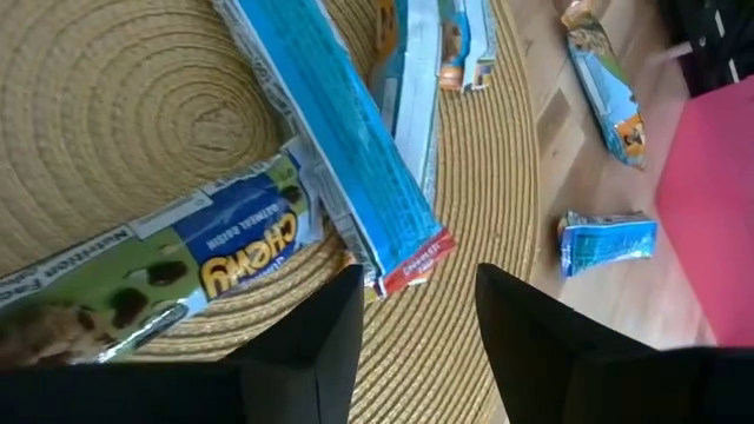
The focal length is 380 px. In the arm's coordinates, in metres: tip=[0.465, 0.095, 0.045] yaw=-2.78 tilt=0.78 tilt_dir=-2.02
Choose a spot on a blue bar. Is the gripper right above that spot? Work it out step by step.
Blue bar: at (342, 130)
Spot straight below the gripper: (369, 275)
Offset right in the picture ≈ -0.012 m
Offset up in the picture ≈ 0.048 m
Picture right, in the arm's axes = (cos(yaw), sin(yaw)) = (cos(-2.78), sin(-2.78)) = (-0.935, -0.354)
Picture up, in the arm's axes = (-sin(yaw), cos(yaw)) = (0.354, -0.935)
Move = offset right × picture right + offset up × picture up = -0.012 × (-0.935, -0.354) + 0.048 × (0.354, -0.935) = (0.028, -0.041) m
Target = tip + move = (0.465, 0.095) + (0.028, -0.041) = (0.493, 0.054) m
Length of the move = √(0.028² + (-0.041)²) = 0.050 m
Lined up (within 0.02 m)? 0.050 ≥ 0.02, so no
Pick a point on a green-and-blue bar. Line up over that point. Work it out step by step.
Green-and-blue bar: at (177, 283)
Spot straight below the gripper: (369, 275)
Offset right in the picture ≈ -0.057 m
Offset up in the picture ≈ -0.002 m
Picture right, in the arm's axes = (cos(yaw), sin(yaw)) = (cos(-2.78), sin(-2.78)) = (-0.935, -0.354)
Picture up, in the arm's axes = (-sin(yaw), cos(yaw)) = (0.354, -0.935)
Move = offset right × picture right + offset up × picture up = -0.057 × (-0.935, -0.354) + (-0.002) × (0.354, -0.935) = (0.053, 0.022) m
Target = tip + move = (0.465, 0.095) + (0.053, 0.022) = (0.518, 0.117) m
Length of the move = √(0.053² + 0.022²) = 0.057 m
Lined up to begin with (within 0.02 m)? 0.057 ≥ 0.02, so no
